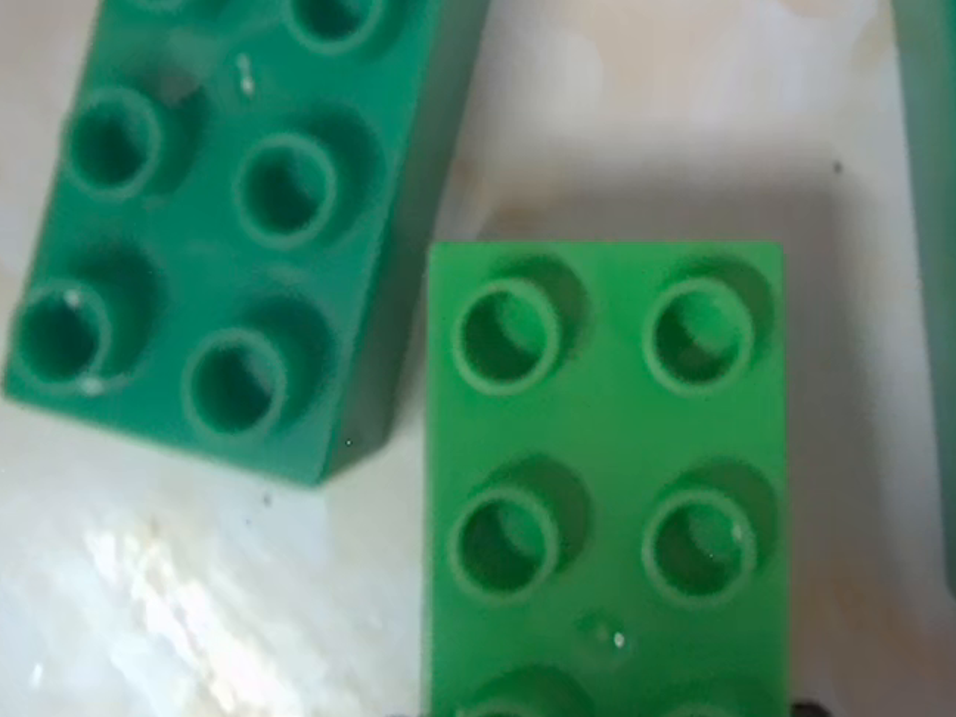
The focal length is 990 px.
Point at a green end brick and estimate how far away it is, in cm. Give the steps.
Pixel: (607, 385)
Edges: (428, 649), (785, 649)
Apparent size = 785 − 428 = 357 px
Real size ≈ 3.1 cm
Depth = focal length × real size ÷ apparent size = 990 × 3.1 ÷ 357 = 8.6 cm
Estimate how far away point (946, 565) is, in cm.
10.2
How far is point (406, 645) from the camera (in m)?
0.106
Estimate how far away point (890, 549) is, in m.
0.104
